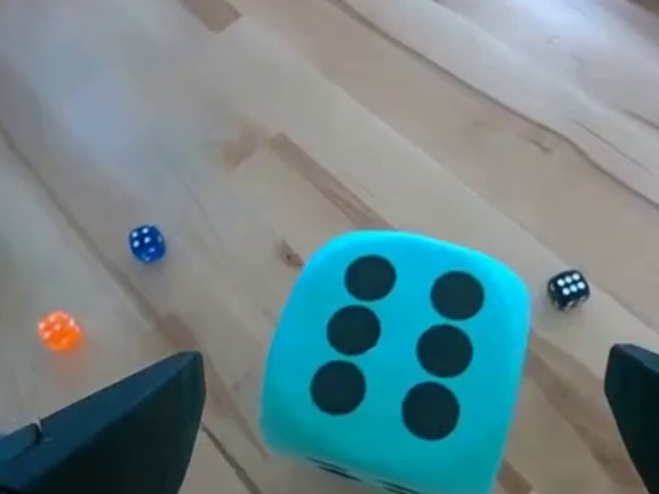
<question>Reading this photo left to right like a line of text, which comes first, the teal die seen at (397, 349) or the orange die seen at (57, 328)?</question>
<answer>the orange die</answer>
<question>To place a caption next to the orange die seen at (57, 328) outside the gap between the orange die seen at (57, 328) and the gripper, should it sit to the right or left of the orange die seen at (57, 328)?</question>
<answer>left</answer>
<question>Would a depth camera at this viewpoint give the orange die seen at (57, 328) a lesser depth reading than the teal die seen at (397, 349)?</question>
<answer>no</answer>
